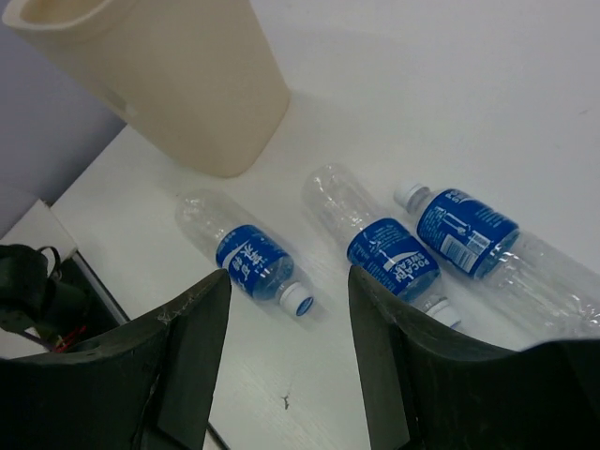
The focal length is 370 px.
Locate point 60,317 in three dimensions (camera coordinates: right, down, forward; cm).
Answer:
(-31.1, 11.5, 47.3)

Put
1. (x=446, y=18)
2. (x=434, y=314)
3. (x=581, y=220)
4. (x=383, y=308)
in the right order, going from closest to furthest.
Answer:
(x=383, y=308)
(x=434, y=314)
(x=581, y=220)
(x=446, y=18)

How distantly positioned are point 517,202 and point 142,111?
40.9 cm

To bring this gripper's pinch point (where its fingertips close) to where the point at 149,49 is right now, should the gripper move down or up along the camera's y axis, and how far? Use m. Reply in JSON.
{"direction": "up", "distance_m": 0.189}

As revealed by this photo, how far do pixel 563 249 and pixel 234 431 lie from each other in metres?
0.363

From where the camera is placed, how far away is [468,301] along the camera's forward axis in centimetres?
35.0

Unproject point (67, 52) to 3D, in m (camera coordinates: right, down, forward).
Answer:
(-0.216, -0.161, 0.336)

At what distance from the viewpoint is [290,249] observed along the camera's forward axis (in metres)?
0.446

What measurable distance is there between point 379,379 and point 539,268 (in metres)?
0.321

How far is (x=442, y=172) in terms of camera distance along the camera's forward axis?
1.386 ft

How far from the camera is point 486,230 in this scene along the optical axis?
0.311 m

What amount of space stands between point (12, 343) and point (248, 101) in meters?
0.491

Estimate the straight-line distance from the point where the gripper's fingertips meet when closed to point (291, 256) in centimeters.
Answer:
29.2

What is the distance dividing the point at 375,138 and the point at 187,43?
24.6cm

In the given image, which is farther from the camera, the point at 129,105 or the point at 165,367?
the point at 129,105

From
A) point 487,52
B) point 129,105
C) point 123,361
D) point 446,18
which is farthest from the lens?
point 446,18

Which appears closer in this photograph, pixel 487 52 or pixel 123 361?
pixel 123 361

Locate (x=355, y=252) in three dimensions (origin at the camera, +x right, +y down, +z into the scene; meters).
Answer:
(0.052, 0.024, 0.355)

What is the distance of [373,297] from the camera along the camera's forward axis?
10.6cm

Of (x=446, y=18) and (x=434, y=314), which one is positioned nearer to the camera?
(x=434, y=314)

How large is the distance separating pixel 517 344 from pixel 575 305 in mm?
60

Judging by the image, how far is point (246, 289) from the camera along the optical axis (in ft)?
1.272

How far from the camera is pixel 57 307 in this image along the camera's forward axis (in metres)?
0.465

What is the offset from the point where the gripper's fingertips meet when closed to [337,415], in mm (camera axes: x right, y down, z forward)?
(39, 156, 195)

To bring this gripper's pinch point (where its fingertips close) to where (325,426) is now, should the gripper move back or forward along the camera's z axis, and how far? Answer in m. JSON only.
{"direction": "forward", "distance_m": 0.195}

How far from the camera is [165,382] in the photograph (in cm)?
7.8

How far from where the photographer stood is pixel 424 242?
1.194 feet
